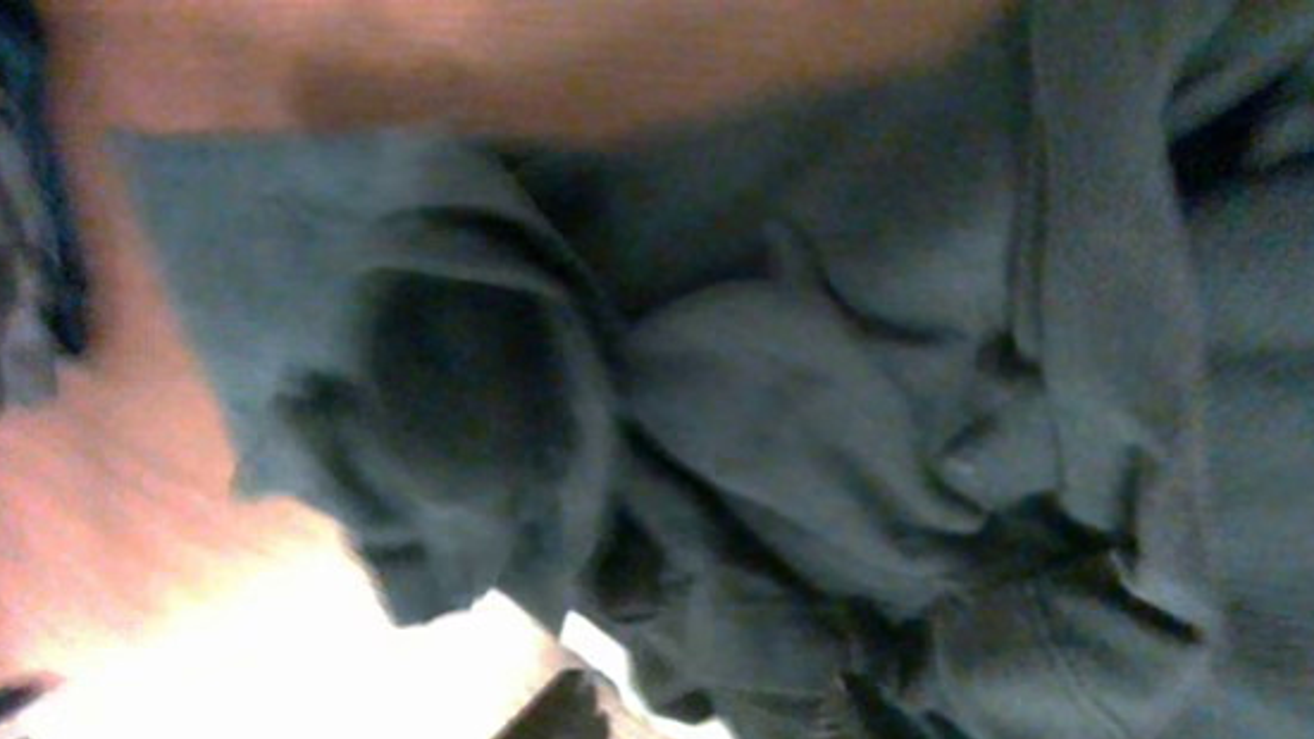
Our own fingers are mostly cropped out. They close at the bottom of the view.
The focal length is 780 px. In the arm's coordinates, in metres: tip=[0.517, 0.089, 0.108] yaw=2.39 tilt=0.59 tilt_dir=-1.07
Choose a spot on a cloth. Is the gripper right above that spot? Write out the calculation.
Cloth: at (971, 408)
Going straight down, the gripper lands at: (924, 507)
Offset right in the image ≈ 0.007 m
Offset up in the image ≈ 0.022 m
Image right, in the arm's axes = (cos(yaw), sin(yaw)) = (cos(2.39), sin(2.39)) = (-0.731, 0.683)
Image up, in the arm's axes = (-sin(yaw), cos(yaw)) = (-0.683, -0.731)
Move = offset right · image right + offset up · image up = 0.007 · (-0.731, 0.683) + 0.022 · (-0.683, -0.731) = (-0.020, -0.011) m
Target = tip + move = (0.517, 0.089) + (-0.020, -0.011) = (0.497, 0.078) m
Distance to move = √((-0.020)² + (-0.011)²) = 0.023 m
Lined up (within 0.02 m)? 0.023 ≥ 0.02, so no
